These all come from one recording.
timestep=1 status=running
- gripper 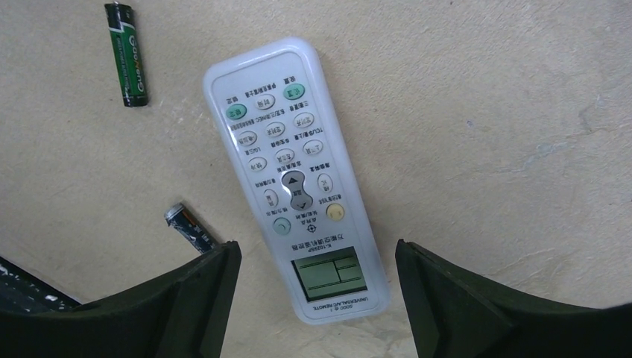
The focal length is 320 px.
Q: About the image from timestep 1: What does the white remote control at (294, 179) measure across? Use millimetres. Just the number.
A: 48
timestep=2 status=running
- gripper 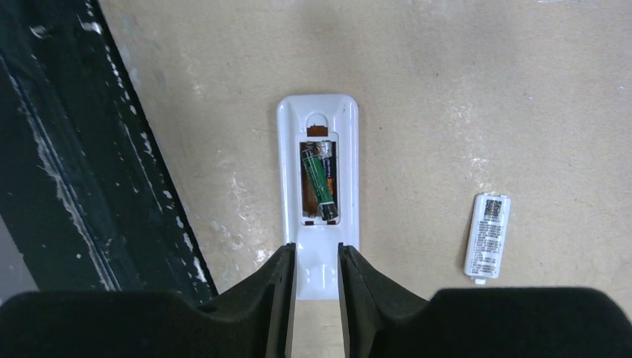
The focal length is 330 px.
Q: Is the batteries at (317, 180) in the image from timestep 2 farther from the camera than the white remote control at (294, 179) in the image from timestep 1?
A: Yes
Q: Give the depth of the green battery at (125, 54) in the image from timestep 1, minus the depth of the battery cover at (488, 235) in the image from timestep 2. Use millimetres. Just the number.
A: -76
